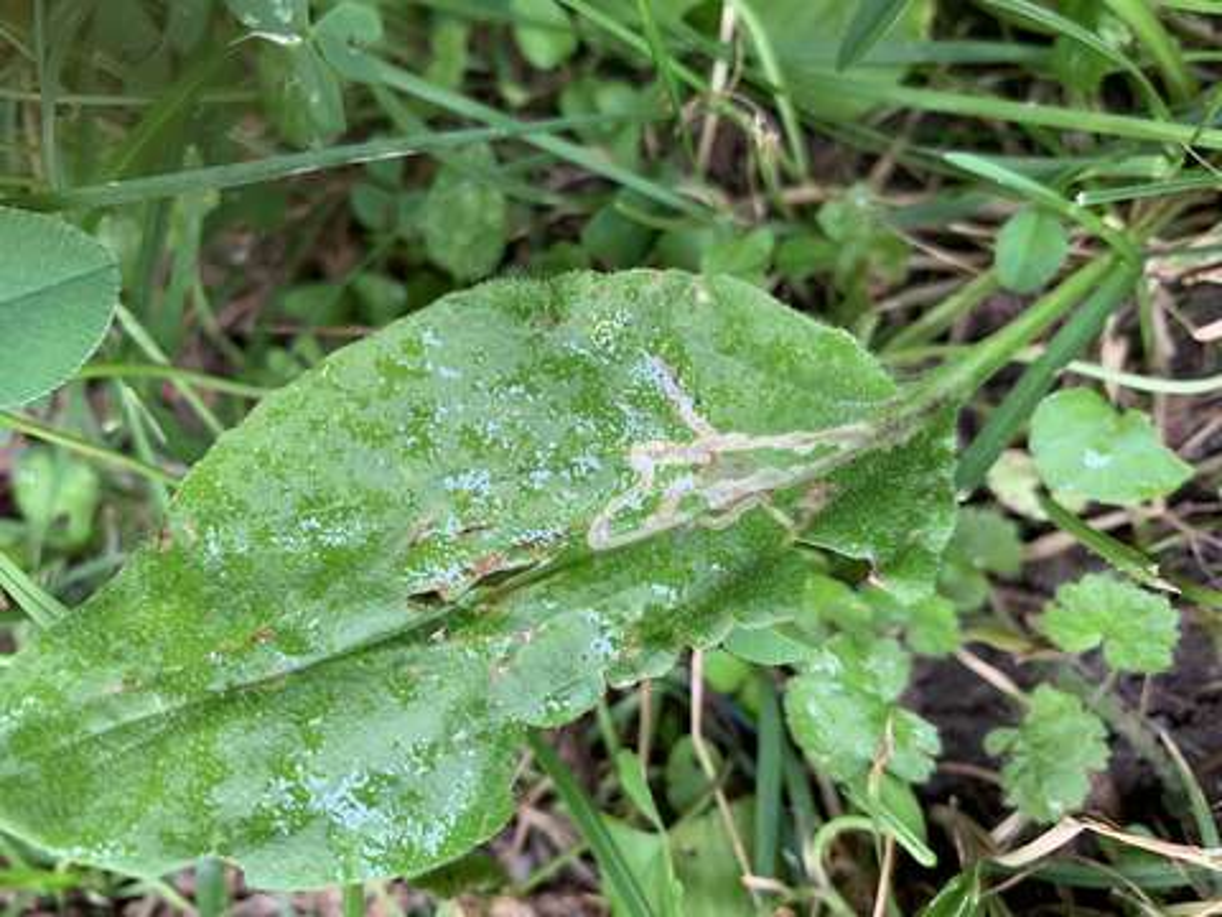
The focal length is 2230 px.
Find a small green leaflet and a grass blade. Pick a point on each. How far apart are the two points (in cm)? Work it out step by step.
Small green leaflet: at (1101, 449), depth ≈ 23.2 cm
Grass blade: at (286, 166), depth ≈ 22.5 cm
Offset across the image ≈ 8.9 cm
Depth offset = 23.2 - 22.5 = 0.7 cm
Total distance = √(offset across the image² + depth offset²) = √(8.9² + 0.7²) = 8.9 cm
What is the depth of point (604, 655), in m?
0.22
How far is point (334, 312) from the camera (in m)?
0.27
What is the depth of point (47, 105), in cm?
22.7
